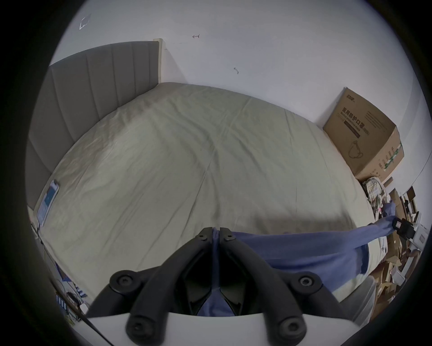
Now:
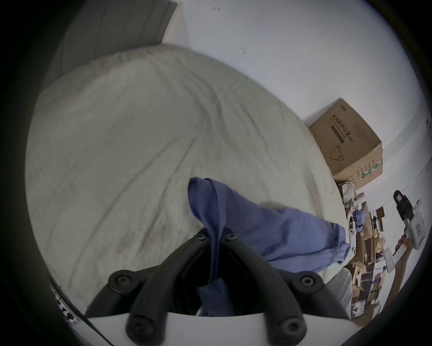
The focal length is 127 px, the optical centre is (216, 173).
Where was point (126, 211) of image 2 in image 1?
[150, 265]
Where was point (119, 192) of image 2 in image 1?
[144, 253]
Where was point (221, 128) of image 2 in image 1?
[218, 181]
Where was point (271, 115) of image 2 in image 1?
[276, 137]
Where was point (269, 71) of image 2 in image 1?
[268, 84]
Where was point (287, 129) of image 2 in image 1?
[295, 146]
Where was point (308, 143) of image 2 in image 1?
[323, 151]
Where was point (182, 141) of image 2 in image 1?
[184, 206]
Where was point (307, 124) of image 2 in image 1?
[319, 125]
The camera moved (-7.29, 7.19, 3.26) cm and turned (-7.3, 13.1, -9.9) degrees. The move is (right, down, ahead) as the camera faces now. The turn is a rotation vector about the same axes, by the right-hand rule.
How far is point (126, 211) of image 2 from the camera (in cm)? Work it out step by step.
In image 1: (150, 265)
Lens distortion: too large to triangulate
Estimated depth ≈ 11.6 cm
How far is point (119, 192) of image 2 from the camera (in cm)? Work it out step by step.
In image 1: (144, 253)
Lens distortion: too large to triangulate
Estimated depth ≈ 12.1 cm
